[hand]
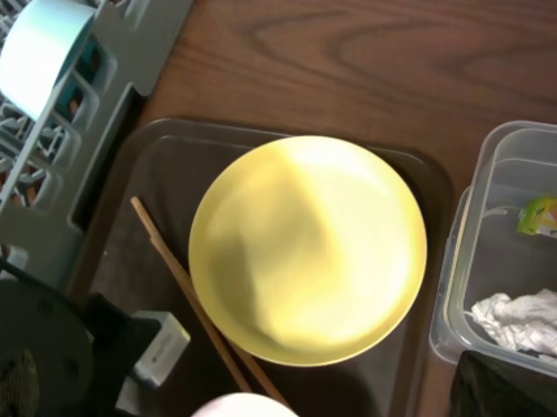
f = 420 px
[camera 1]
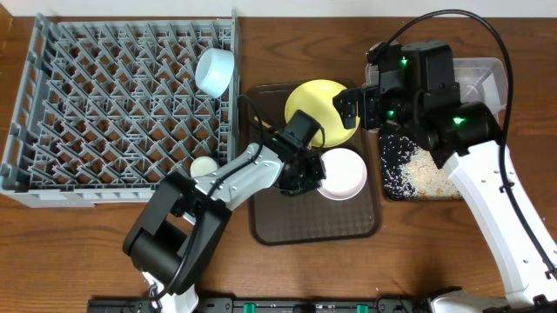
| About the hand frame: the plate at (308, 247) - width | 18.8 cm |
